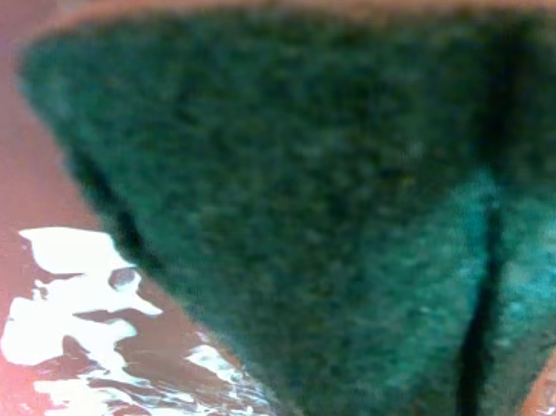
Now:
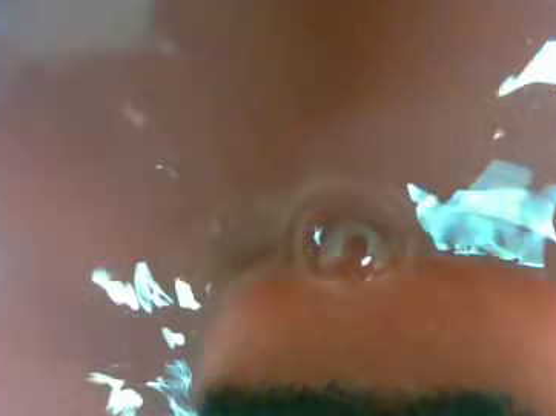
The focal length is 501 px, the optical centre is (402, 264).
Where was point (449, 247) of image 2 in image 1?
out of view
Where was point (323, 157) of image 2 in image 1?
out of view
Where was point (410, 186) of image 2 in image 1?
out of view
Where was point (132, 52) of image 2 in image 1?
out of view
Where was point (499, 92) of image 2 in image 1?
out of view
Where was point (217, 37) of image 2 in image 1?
out of view
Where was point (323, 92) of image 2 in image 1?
out of view
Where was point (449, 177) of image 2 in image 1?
out of view
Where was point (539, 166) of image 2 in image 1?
out of view
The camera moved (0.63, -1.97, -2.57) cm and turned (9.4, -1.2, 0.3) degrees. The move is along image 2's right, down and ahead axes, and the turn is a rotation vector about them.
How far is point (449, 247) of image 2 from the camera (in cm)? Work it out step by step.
Same point in image 1: out of view, so can't triangulate
Estimated depth ~ 7.6 cm
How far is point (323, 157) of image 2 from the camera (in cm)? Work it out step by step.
Same point in image 1: out of view, so can't triangulate
Estimated depth ~ 7.0 cm
